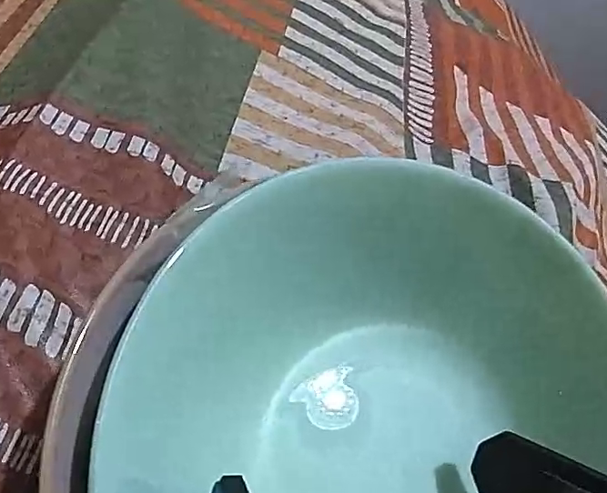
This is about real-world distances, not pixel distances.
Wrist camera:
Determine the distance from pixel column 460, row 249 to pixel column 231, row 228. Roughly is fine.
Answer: That's roughly 7 cm.
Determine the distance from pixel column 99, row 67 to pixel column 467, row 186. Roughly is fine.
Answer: That's roughly 14 cm.
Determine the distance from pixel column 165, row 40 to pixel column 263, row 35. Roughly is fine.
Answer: That's roughly 6 cm.
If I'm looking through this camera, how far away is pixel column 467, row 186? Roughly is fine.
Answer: I'd say 14 cm.
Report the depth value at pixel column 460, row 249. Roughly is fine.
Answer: Close to 15 cm.
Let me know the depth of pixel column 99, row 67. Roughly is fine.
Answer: About 20 cm.
